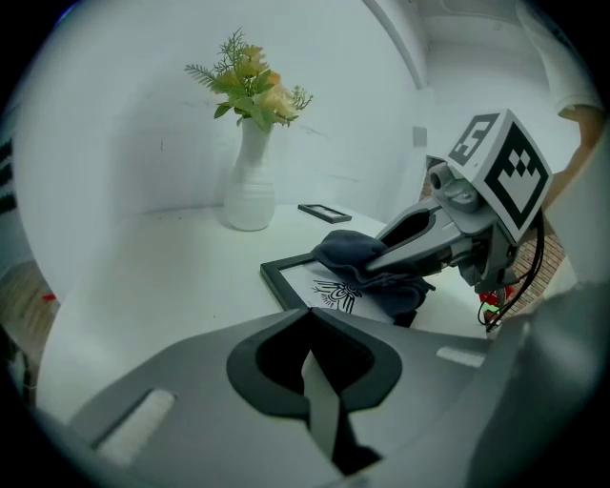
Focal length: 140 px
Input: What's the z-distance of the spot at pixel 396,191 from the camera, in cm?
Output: Roughly 119 centimeters.
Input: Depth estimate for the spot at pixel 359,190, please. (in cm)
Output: About 79 centimeters.
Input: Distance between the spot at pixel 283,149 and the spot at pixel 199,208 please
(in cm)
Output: ~32 centimeters
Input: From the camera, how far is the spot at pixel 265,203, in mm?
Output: It's roughly 254 millimeters from the lens.
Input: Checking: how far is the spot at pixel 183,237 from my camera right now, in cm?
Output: Somewhere near 20 centimeters.
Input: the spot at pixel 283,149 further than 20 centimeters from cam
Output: yes
